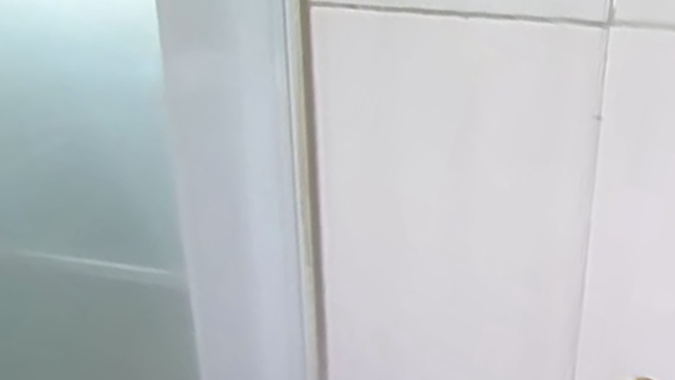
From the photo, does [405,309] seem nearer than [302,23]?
No

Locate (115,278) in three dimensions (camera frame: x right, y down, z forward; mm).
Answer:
(-304, 121, 1204)

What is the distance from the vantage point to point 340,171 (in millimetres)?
680

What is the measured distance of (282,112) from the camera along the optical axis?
0.672m

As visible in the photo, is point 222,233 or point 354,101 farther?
point 222,233

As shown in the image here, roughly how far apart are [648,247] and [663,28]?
0.177 meters

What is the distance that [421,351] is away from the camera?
0.756m

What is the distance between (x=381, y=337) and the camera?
76.0cm

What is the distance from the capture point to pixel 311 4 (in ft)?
1.998

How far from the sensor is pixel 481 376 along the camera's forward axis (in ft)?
2.453

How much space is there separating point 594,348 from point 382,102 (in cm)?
27.0

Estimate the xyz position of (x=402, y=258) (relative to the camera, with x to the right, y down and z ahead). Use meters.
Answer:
(0.057, 0.059, 0.714)

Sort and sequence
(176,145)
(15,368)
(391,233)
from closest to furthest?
1. (391,233)
2. (176,145)
3. (15,368)

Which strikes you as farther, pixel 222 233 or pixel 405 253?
pixel 222 233

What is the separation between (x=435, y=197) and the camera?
2.247ft

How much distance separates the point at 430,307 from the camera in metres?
0.731

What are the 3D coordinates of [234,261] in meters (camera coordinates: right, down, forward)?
(-0.096, 0.067, 0.815)

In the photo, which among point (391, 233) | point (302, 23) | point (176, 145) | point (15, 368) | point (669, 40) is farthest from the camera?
point (15, 368)

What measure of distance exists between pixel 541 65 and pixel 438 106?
0.092 meters

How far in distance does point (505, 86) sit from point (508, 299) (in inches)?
7.71

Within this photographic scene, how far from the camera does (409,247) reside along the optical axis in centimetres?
70.7

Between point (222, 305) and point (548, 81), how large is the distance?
42.0 centimetres

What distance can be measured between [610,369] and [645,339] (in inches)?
1.57
